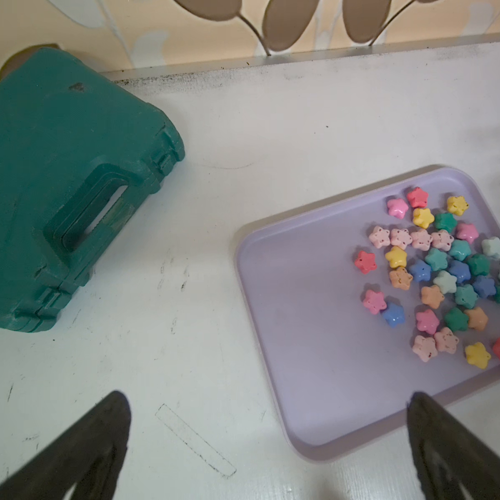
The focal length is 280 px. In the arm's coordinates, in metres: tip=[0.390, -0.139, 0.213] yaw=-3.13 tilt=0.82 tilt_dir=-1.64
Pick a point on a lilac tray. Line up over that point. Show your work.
Lilac tray: at (346, 372)
Spot straight below the gripper: (253, 375)
Offset right in the picture ≈ 0.094 m
Offset up in the picture ≈ 0.002 m
Picture right, in the arm's axes = (cos(yaw), sin(yaw)) = (cos(-3.13), sin(-3.13)) = (-1.000, -0.012)
Picture up, in the arm's axes = (-sin(yaw), cos(yaw)) = (0.012, -1.000)
Move = offset right × picture right + offset up × picture up = 0.094 × (-1.000, -0.012) + 0.002 × (0.012, -1.000) = (-0.094, -0.003) m
Target = tip + move = (0.390, -0.139) + (-0.094, -0.003) = (0.296, -0.142) m
Length of the move = √((-0.094)² + (-0.003)²) = 0.094 m
Lined up already (within 0.02 m)? 0.094 ≥ 0.02, so no
